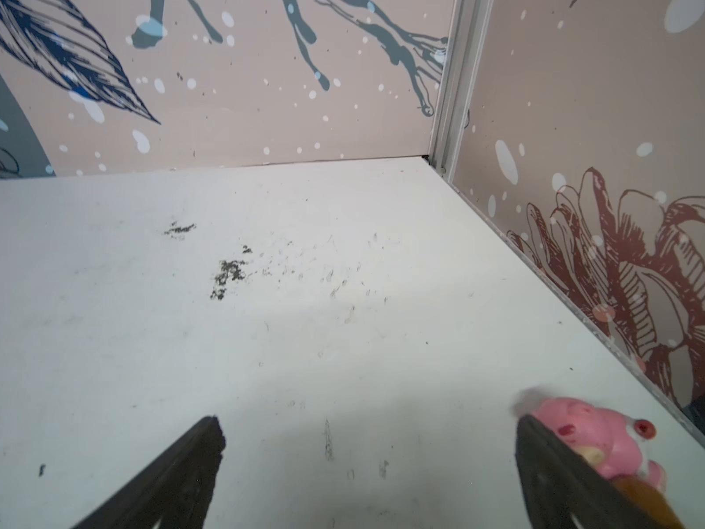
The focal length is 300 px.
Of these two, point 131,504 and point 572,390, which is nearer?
point 131,504

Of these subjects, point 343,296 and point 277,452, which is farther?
point 343,296

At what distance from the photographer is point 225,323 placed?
230mm

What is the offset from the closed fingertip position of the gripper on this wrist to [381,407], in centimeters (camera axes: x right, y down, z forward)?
(1.5, 3.4, 9.1)

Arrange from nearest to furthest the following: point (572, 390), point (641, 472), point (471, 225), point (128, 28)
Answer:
point (641, 472), point (572, 390), point (471, 225), point (128, 28)

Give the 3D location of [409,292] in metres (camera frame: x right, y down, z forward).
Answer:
(0.051, 0.022, 0.259)

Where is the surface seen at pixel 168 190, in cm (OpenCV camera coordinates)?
(-22.2, -8.5, 37.3)

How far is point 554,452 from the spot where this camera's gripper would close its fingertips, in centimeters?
5.2

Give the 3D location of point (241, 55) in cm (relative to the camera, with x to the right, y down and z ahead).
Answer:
(-14.5, -25.7, 39.4)

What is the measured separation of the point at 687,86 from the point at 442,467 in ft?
0.94

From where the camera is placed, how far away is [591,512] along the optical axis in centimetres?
6.1

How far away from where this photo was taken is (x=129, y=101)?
1.305 ft

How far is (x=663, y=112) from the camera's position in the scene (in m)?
0.20

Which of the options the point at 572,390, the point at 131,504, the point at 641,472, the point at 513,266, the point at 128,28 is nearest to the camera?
the point at 131,504

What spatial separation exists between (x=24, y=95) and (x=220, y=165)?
0.21 metres

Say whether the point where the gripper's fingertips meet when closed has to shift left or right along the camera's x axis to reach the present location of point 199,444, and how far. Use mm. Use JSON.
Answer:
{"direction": "left", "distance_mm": 46}

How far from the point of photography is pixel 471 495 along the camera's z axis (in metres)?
0.15

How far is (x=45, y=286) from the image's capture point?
25.4 cm

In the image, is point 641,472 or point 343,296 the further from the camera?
point 343,296

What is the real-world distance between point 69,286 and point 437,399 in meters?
0.30

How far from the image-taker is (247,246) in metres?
0.30

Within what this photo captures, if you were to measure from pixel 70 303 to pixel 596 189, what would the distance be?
45.5 centimetres

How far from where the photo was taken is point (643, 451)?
0.14 meters

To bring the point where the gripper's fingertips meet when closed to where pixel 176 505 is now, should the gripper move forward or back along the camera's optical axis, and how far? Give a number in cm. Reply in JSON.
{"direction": "back", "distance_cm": 1.7}

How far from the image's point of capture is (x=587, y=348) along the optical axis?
21.7cm

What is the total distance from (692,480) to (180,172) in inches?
21.31

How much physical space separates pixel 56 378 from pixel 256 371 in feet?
0.40
